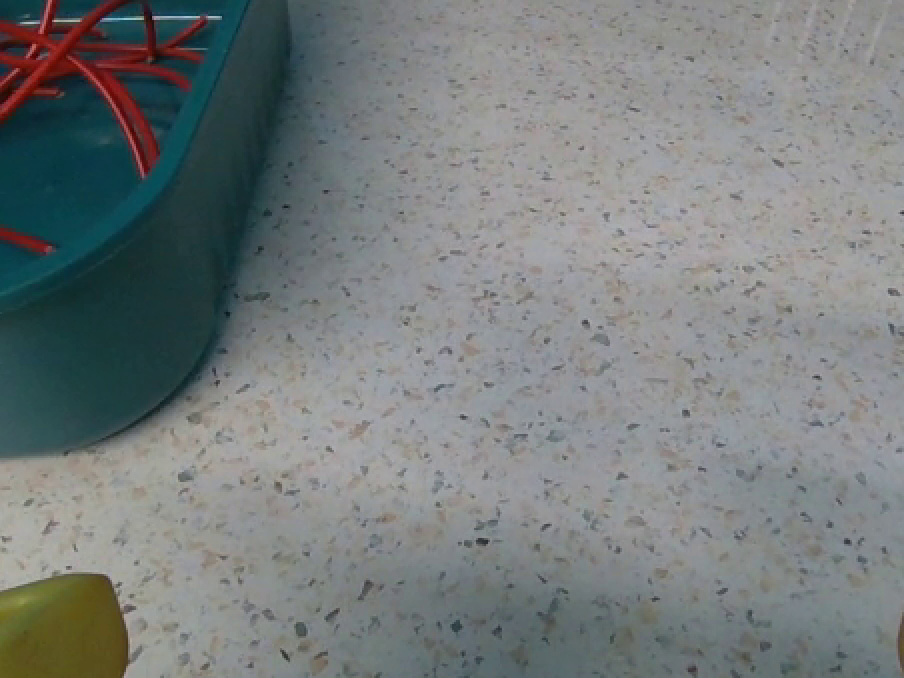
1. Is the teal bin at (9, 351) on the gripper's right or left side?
left
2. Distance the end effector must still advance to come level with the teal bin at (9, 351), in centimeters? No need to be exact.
7
